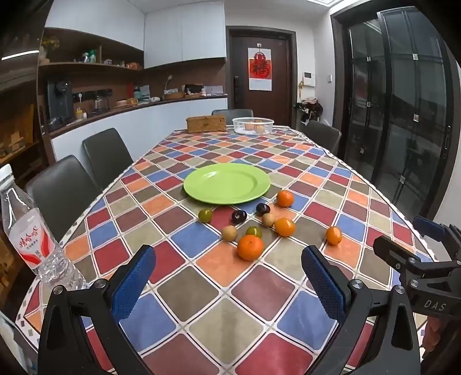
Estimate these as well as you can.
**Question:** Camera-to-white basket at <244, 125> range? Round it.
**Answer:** 96 cm

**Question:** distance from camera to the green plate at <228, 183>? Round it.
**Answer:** 47 cm

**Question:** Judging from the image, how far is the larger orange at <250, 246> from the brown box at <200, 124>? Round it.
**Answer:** 99 cm

